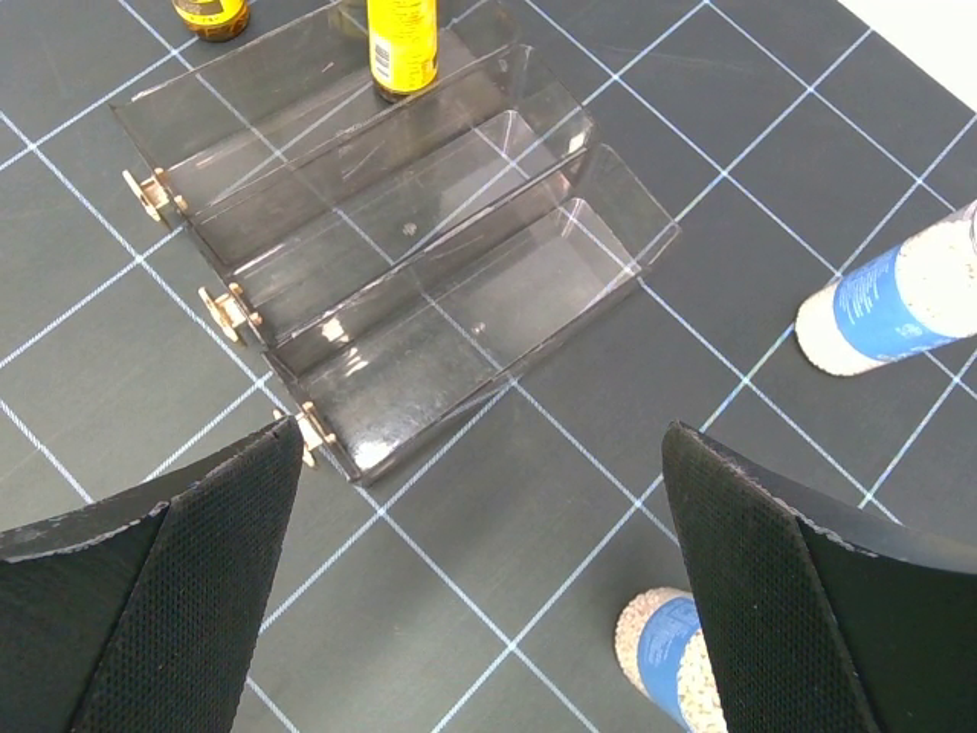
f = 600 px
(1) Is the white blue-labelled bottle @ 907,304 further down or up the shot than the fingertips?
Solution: Up
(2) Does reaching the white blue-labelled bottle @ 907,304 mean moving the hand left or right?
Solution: Right
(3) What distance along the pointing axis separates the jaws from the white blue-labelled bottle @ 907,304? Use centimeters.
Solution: 13.8 centimeters
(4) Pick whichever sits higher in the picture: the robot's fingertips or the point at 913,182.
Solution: The point at 913,182
